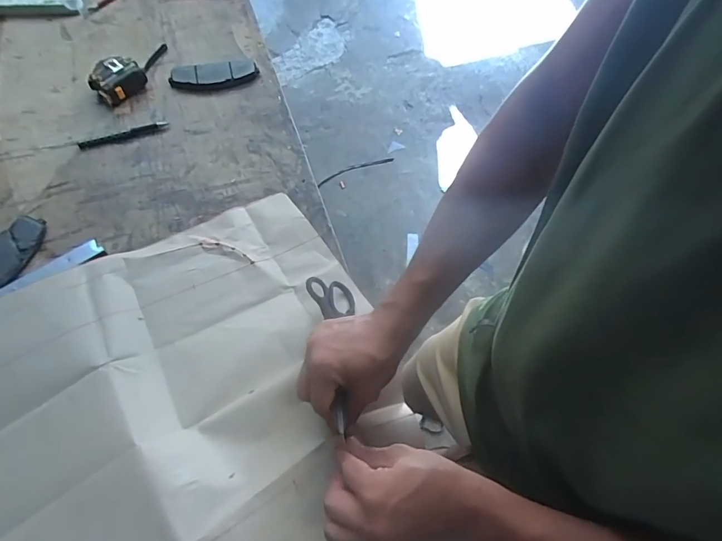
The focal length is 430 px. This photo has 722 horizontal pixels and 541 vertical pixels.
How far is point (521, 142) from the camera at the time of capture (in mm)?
367

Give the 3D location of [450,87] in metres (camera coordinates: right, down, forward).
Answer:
(0.433, -0.888, 2.060)

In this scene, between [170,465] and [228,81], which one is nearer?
[170,465]

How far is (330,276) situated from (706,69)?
1.408 ft

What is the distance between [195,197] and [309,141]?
137.0 centimetres

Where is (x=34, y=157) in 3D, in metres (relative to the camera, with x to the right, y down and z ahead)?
(-0.506, -0.175, 0.659)

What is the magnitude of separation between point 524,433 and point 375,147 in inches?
67.01

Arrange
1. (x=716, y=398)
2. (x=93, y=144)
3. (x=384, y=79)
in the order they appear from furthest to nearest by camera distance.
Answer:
(x=384, y=79)
(x=93, y=144)
(x=716, y=398)

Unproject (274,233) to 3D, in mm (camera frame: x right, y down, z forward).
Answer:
(-121, -52, 599)

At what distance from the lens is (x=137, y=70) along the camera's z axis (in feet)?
2.36

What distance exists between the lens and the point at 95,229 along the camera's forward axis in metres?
0.59

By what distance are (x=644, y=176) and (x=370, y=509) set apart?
0.30 m

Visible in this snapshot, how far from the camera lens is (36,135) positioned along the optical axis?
680 mm

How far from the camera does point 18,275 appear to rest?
1.804 ft

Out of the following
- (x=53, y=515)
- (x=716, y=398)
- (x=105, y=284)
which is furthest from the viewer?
(x=105, y=284)

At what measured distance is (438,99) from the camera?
202.8 centimetres

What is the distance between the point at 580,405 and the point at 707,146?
17.2 centimetres

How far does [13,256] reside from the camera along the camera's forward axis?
55.6 centimetres

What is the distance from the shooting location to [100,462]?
42.0 cm

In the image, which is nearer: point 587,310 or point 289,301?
point 587,310

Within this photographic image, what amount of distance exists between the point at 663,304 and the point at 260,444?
38.1 centimetres

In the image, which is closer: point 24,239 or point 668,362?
point 668,362

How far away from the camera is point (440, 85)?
2071 millimetres
